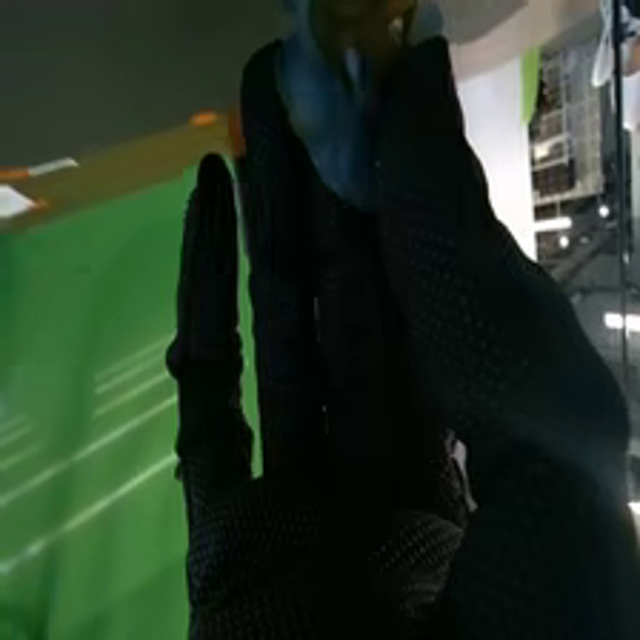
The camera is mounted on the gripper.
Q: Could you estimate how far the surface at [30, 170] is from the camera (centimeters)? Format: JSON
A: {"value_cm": 21.5}
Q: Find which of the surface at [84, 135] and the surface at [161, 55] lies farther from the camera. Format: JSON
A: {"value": "surface at [84, 135]"}
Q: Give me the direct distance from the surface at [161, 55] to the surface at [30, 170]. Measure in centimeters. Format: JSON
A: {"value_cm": 12.1}
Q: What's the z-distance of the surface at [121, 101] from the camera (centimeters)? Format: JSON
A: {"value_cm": 19.1}
